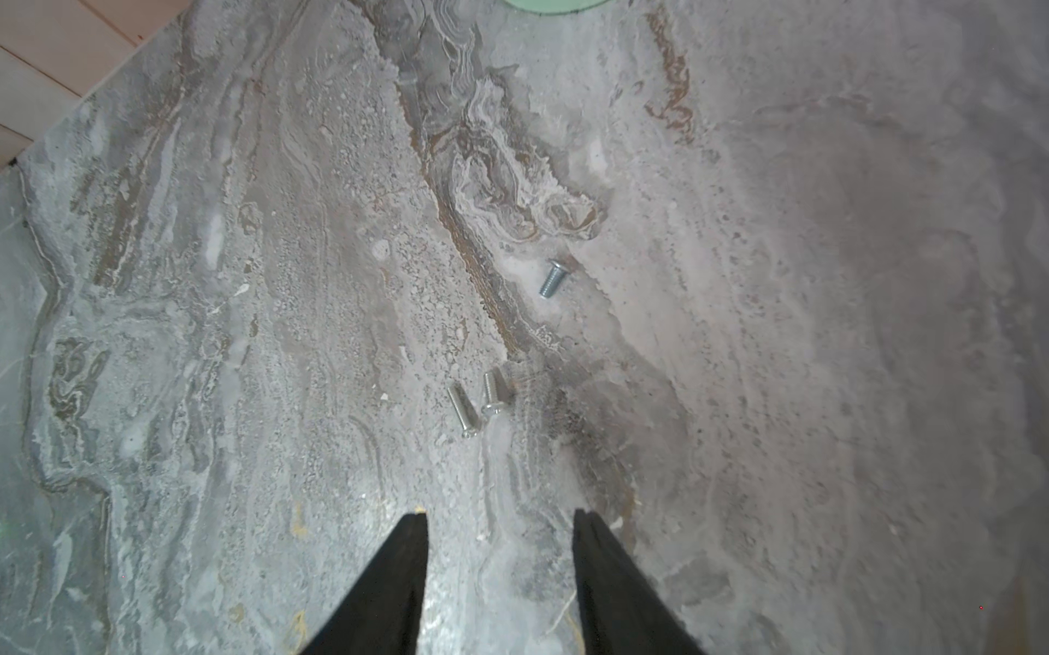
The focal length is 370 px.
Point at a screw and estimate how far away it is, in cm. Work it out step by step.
Position in the image: (464, 410)
Edge pixels: (452, 382), (474, 432)
Apparent size = sqrt((474 - 452)**2 + (432 - 382)**2) = 55 px
True size ~ 2.2 cm
Depth = focal length * true size / apparent size = 370 * 2.2 / 55 = 14.8 cm
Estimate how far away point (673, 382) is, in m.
0.145
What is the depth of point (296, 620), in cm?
16.1
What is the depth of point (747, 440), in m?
0.136
